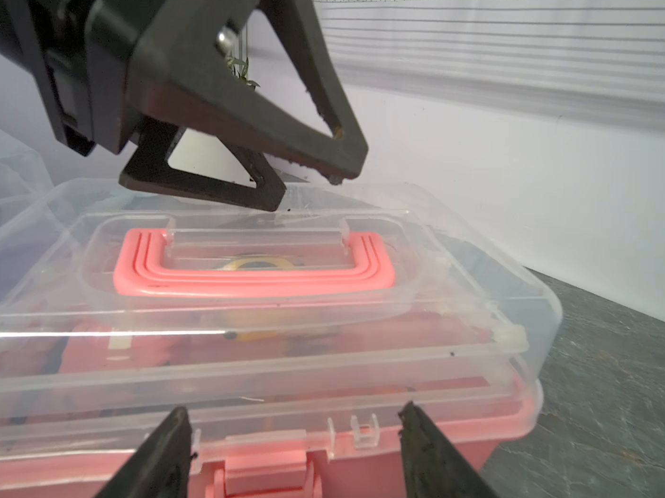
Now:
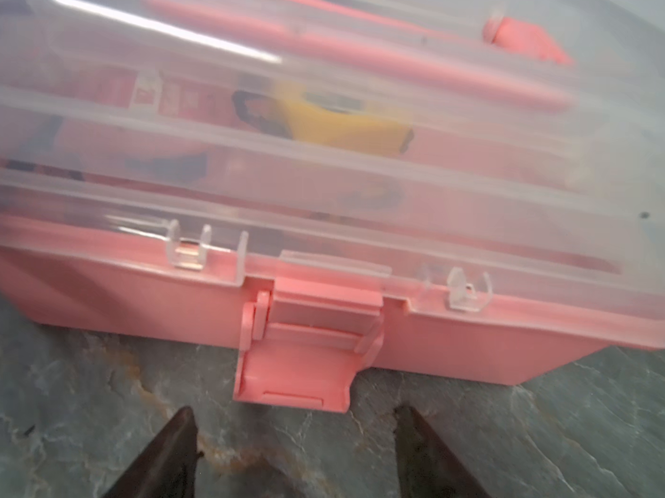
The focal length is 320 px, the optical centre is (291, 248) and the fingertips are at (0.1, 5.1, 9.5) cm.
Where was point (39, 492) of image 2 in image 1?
out of view
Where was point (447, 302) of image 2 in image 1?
[353, 444]
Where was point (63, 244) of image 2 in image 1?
[65, 473]
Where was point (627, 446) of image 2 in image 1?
out of view
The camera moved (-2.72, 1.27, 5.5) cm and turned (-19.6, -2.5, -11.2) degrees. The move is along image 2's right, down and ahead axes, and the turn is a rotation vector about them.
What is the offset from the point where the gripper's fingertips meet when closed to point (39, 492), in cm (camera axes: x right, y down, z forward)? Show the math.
In image 1: out of view, so can't triangulate
Depth ~ 10.9 cm
Right of the camera ~ -8.6 cm
Down from the camera ~ 7.8 cm
Offset = (right, down, depth) - fingertips = (-8.6, 7.8, 10.9) - (0.1, 5.1, 9.5) = (-8.7, 2.7, 1.4) cm
Would closing now pinch that exact spot? no
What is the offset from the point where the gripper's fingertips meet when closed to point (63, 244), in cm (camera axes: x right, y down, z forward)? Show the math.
In image 1: (65, 473)
Lens distortion: small, but non-square pixels can throw off triangulation
Depth ~ 7.9 cm
Right of the camera = (x - centre x) * depth / focal length = (63 - 291) * 7.9 / 320 = -5.6 cm
Down from the camera = (y - centre y) * depth / focal length = (244 - 248) * 7.9 / 320 = -0.1 cm
Offset = (right, down, depth) - fingertips = (-5.6, -0.1, 7.9) - (0.1, 5.1, 9.5) = (-5.7, -5.2, -1.6) cm
Would closing now pinch that exact spot? no
